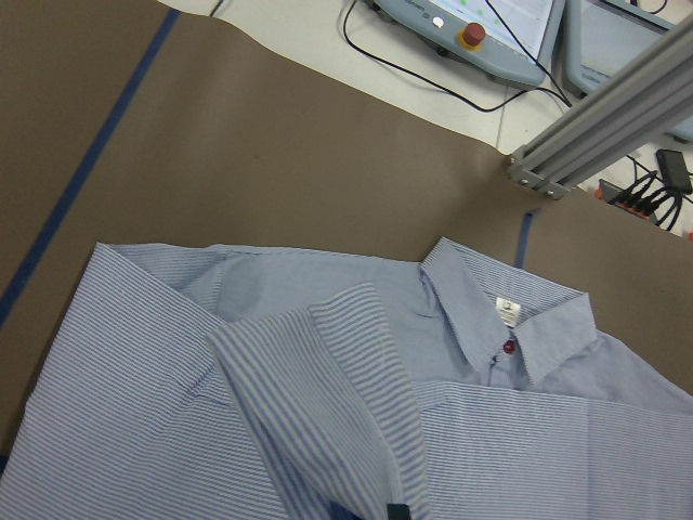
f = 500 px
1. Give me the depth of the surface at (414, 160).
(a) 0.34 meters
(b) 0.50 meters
(b) 0.50 meters
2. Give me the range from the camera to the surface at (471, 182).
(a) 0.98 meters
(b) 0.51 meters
(b) 0.51 meters
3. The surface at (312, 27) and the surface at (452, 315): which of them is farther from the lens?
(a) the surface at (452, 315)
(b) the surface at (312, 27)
(b) the surface at (312, 27)
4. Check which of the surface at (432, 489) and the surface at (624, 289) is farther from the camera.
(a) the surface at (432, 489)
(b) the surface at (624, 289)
(b) the surface at (624, 289)
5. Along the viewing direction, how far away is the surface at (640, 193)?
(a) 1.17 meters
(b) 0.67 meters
(b) 0.67 meters
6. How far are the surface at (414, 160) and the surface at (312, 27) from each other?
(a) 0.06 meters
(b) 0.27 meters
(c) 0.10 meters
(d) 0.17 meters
(b) 0.27 meters
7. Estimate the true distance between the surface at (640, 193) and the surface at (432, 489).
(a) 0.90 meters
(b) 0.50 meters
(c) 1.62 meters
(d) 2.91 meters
(b) 0.50 meters
